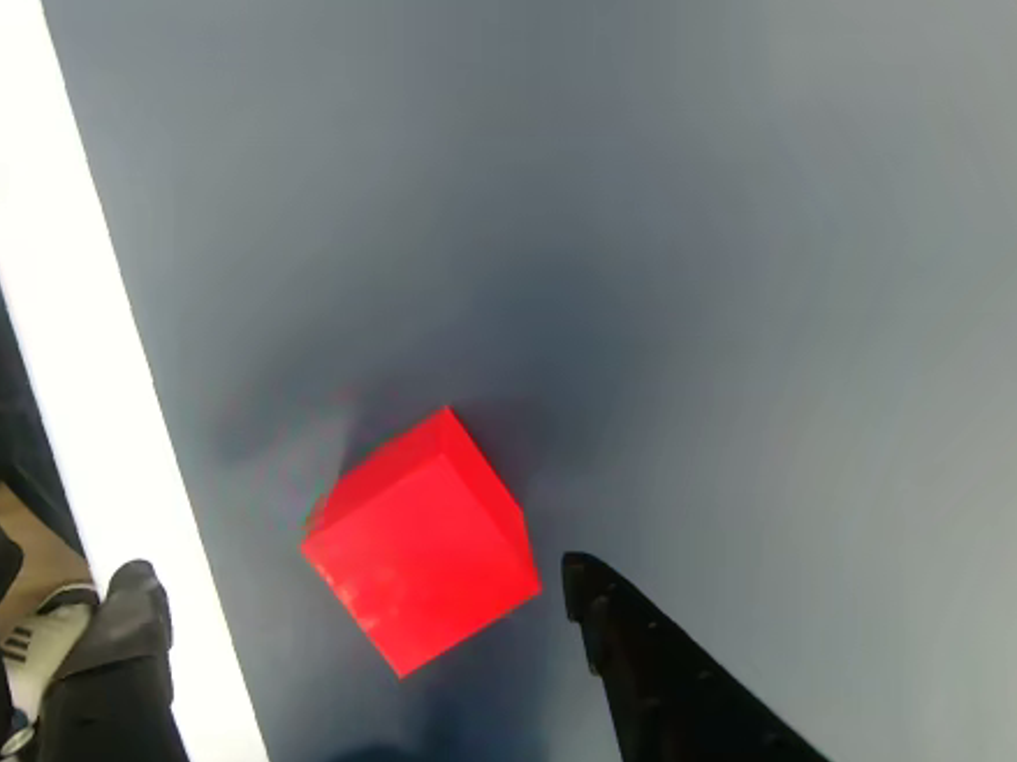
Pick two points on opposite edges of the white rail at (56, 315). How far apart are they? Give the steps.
Physical size ≈ 3.1 cm
Edge pixels: (15, 328), (126, 295)
Size in the image = sqrt((126 - 15)^2 + (328 - 295)^2) = 116 px
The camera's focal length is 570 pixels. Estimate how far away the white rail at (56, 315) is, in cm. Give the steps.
Distance = focal length * physical size / size in the image = 570 * 3.1 / 116 = 15.2 cm
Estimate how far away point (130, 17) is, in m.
0.136
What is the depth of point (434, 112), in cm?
13.9
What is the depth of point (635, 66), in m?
0.136
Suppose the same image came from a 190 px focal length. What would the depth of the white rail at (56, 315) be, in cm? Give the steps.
Distance = focal length * physical size / size in the image = 190 * 3.1 / 116 = 5.1 cm
